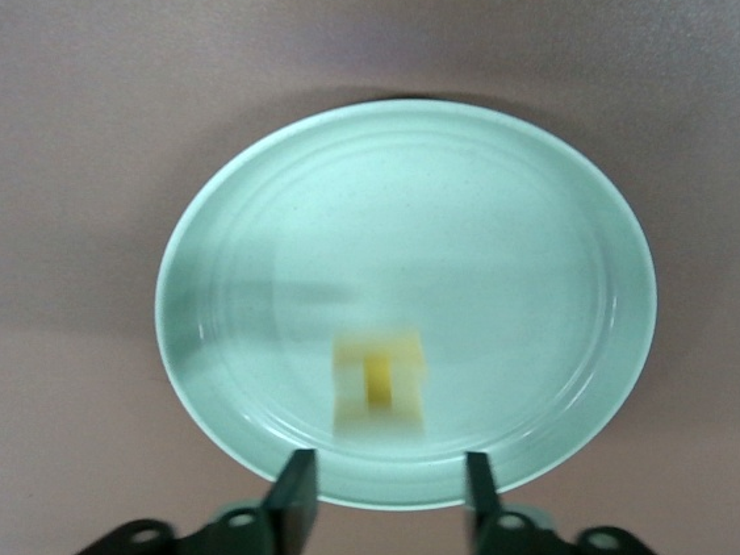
Give your best guess for how wide the plate is. Answer in cm. Return JSON.
Answer: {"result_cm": 19.2}
What distance is the yellow letter from the camera at, in cm? Return JSON.
Answer: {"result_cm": 24.3}
